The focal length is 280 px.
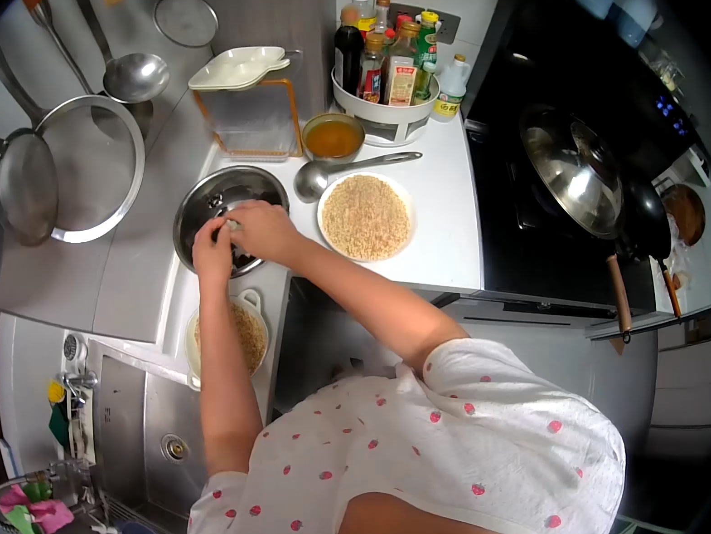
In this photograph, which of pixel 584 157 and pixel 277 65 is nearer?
pixel 277 65

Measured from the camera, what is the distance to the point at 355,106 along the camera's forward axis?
1.881 feet

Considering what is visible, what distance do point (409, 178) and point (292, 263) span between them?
0.421m

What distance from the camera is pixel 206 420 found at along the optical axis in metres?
0.270

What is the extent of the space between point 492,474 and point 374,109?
0.659 meters

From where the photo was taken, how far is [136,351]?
1.530ft

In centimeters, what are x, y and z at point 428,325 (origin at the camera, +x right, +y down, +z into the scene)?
(8.0, 6.3, 29.3)

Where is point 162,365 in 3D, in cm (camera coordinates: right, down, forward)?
(-41.3, 20.9, 47.0)

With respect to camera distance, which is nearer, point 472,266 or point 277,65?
point 277,65

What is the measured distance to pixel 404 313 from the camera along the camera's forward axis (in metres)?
0.296

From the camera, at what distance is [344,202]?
0.541m

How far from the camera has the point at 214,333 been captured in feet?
1.017

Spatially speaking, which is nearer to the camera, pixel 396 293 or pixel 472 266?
pixel 396 293

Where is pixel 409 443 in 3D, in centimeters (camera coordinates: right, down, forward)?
(4.1, 12.8, 17.3)

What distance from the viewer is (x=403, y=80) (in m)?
0.461

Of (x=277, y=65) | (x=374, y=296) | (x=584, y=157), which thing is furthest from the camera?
(x=584, y=157)

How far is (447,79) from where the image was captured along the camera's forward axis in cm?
57.7

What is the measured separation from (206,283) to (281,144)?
43.2cm

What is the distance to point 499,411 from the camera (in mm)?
158

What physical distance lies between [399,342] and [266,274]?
13.23 inches

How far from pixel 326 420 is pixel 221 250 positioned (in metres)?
0.261

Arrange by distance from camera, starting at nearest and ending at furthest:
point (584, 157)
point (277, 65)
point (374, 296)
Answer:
point (374, 296) → point (277, 65) → point (584, 157)

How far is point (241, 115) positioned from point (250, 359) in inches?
20.61
